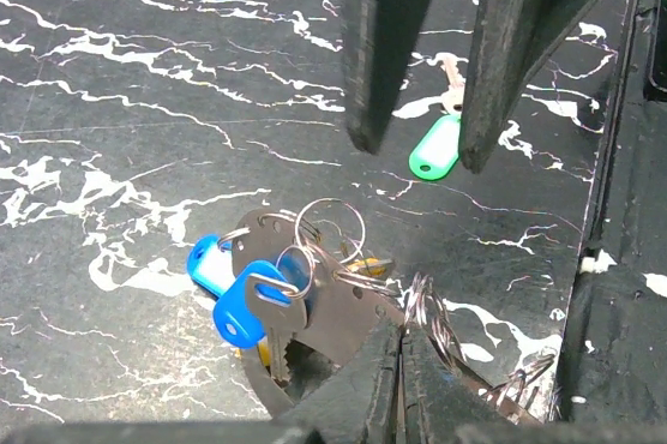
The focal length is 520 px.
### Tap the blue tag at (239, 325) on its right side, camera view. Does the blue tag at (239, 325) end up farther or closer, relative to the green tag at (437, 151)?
Farther.

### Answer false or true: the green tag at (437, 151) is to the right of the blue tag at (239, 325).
True.

